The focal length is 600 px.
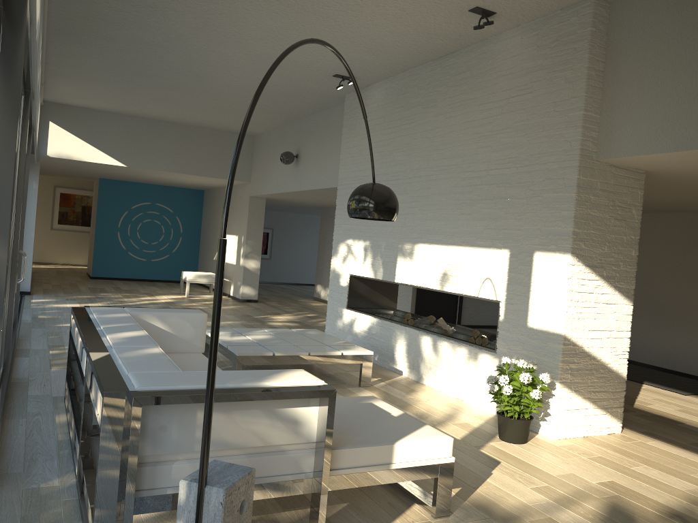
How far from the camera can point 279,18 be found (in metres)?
5.04

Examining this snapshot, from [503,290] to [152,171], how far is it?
7589 millimetres

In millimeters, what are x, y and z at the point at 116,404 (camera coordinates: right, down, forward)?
(-811, 527, 2105)

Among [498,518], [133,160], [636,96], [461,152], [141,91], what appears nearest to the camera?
[498,518]

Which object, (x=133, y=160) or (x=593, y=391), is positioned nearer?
(x=593, y=391)

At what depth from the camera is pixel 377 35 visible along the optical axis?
17.2 ft

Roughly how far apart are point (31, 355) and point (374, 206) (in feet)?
12.7

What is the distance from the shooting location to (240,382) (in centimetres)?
234

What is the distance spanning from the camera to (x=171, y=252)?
13.8 metres

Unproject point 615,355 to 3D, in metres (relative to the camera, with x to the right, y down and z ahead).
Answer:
(1.95, 0.75, 4.41)

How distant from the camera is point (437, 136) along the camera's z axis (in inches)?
222

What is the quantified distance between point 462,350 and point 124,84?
5.63 m

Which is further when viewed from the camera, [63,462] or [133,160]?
[133,160]

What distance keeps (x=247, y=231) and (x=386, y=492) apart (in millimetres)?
8444

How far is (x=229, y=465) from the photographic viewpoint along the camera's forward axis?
1948 millimetres

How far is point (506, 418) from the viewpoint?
3991 mm

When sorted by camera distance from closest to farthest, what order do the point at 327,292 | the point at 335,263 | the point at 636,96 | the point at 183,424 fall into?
the point at 183,424, the point at 636,96, the point at 335,263, the point at 327,292

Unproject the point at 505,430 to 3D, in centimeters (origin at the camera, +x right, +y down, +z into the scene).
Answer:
(104, 117, 401)

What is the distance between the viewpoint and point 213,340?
5.79 feet

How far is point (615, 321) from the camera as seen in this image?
4.38m

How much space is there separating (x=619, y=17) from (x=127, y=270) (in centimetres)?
1166

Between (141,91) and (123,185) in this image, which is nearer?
(141,91)

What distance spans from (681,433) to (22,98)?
5343 mm
